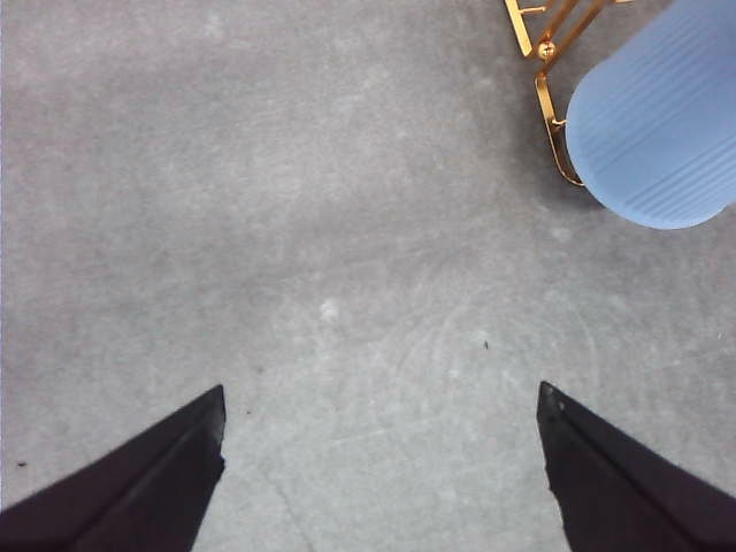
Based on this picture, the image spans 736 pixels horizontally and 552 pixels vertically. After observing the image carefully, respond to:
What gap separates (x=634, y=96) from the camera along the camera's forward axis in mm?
192

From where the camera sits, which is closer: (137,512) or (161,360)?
(137,512)

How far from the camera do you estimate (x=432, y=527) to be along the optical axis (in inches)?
9.80

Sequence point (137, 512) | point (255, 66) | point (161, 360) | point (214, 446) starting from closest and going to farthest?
1. point (137, 512)
2. point (214, 446)
3. point (161, 360)
4. point (255, 66)

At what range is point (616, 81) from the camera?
0.653 feet

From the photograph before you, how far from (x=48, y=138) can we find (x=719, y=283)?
35.0 centimetres

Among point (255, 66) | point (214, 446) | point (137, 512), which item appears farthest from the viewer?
point (255, 66)

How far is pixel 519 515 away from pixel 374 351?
0.105 metres

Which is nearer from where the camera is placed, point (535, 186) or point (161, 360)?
point (161, 360)

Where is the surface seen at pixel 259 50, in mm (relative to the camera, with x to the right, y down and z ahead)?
(-64, -117, 273)

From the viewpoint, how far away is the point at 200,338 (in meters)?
0.251

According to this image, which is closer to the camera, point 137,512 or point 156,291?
point 137,512

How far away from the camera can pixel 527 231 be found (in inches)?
10.74

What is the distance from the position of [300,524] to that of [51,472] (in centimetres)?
11.6

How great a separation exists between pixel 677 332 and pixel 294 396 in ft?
0.651

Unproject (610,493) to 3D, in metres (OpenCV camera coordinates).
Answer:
(0.039, 0.038, 0.091)

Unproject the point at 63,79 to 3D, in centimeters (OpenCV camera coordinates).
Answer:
(-16.0, -9.8, 26.2)

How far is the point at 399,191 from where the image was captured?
0.885 feet

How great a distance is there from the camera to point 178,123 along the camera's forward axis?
0.265m

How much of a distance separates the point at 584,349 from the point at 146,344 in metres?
0.216

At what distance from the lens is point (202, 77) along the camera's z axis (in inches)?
10.59

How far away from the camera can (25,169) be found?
25.5cm
